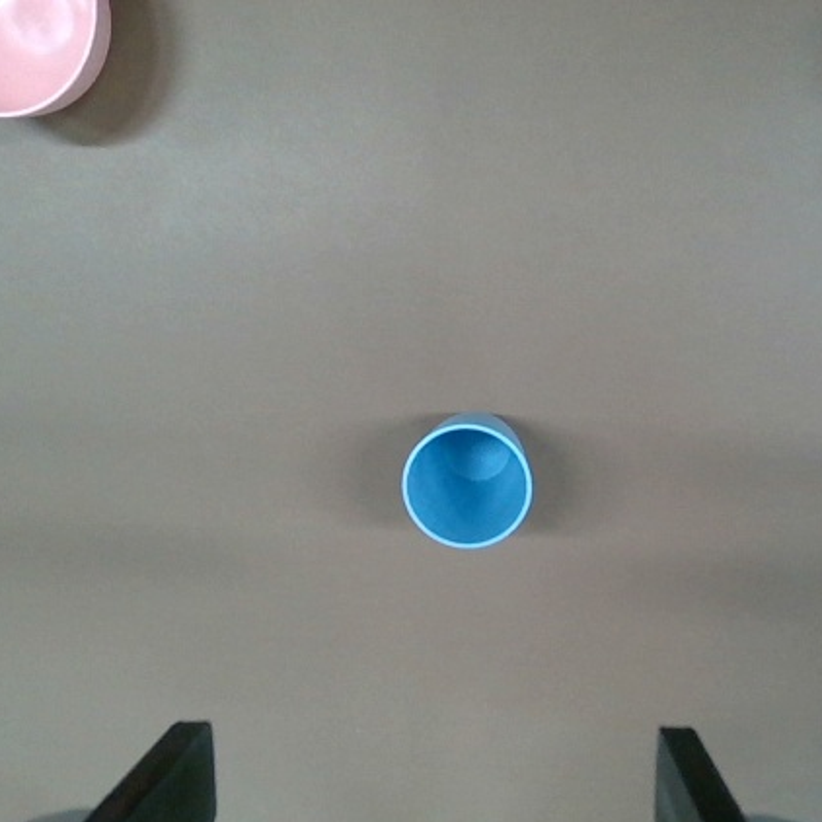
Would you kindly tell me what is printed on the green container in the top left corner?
The container in the top left corner is actually pink rather than green, and no print can be seen on it.
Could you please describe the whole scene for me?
The photo looks down on a plain grey-brown surface with an empty blue cup standing near the middle. Part of a pink, rounded container shows in the top left corner. Two dark gripper fingers reach in from the bottom edge, and soft shadows fall around the objects.
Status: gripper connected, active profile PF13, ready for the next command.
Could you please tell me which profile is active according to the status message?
The active profile is PF13.
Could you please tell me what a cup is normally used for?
Holding drinks
